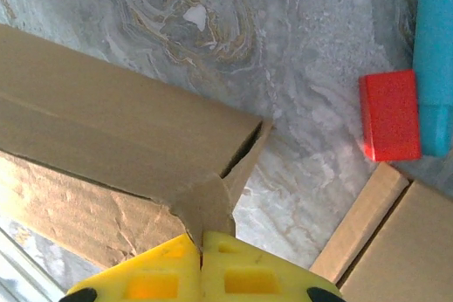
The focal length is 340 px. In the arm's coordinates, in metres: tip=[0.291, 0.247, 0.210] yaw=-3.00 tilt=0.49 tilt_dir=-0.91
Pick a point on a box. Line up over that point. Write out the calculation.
Box: pixel (399, 257)
Where the gripper would land: (259, 158)
Offset right in the picture ≈ 0.088 m
Offset up in the picture ≈ -0.053 m
Picture right, in the arm's axes = (cos(yaw), sin(yaw)) = (cos(-3.00), sin(-3.00)) = (-0.990, -0.141)
Picture up, in the arm's axes = (-sin(yaw), cos(yaw)) = (0.141, -0.990)
Move = offset right × picture right + offset up × picture up = 0.088 × (-0.990, -0.141) + (-0.053) × (0.141, -0.990) = (-0.095, 0.040) m
New position = tip + move = (0.291, 0.247) + (-0.095, 0.040) = (0.196, 0.287) m
Distance to move = √((-0.095)² + 0.040²) = 0.103 m
Lined up to begin with (within 0.02 m)? 0.103 ≥ 0.02, so no
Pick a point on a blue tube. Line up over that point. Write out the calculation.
Blue tube: pixel (443, 46)
Where the gripper would land: (259, 158)
Offset right in the picture ≈ 0.120 m
Offset up in the picture ≈ 0.078 m
Picture right, in the arm's axes = (cos(yaw), sin(yaw)) = (cos(-3.00), sin(-3.00)) = (-0.990, -0.141)
Picture up, in the arm's axes = (-sin(yaw), cos(yaw)) = (0.141, -0.990)
Move = offset right × picture right + offset up × picture up = 0.120 × (-0.990, -0.141) + 0.078 × (0.141, -0.990) = (-0.108, -0.094) m
New position = tip + move = (0.291, 0.247) + (-0.108, -0.094) = (0.183, 0.153) m
Distance to move = √((-0.108)² + (-0.094)²) = 0.143 m
Lined up to begin with (within 0.02 m)? 0.143 ≥ 0.02, so no
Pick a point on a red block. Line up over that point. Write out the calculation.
Red block: pixel (389, 99)
Where the gripper would land: (259, 158)
Offset right in the picture ≈ 0.089 m
Offset up in the picture ≈ 0.045 m
Picture right, in the arm's axes = (cos(yaw), sin(yaw)) = (cos(-3.00), sin(-3.00)) = (-0.990, -0.141)
Picture up, in the arm's axes = (-sin(yaw), cos(yaw)) = (0.141, -0.990)
Move = offset right × picture right + offset up × picture up = 0.089 × (-0.990, -0.141) + 0.045 × (0.141, -0.990) = (-0.082, -0.057) m
New position = tip + move = (0.291, 0.247) + (-0.082, -0.057) = (0.209, 0.190) m
Distance to move = √((-0.082)² + (-0.057)²) = 0.100 m
Lined up to begin with (within 0.02 m)? 0.100 ≥ 0.02, so no
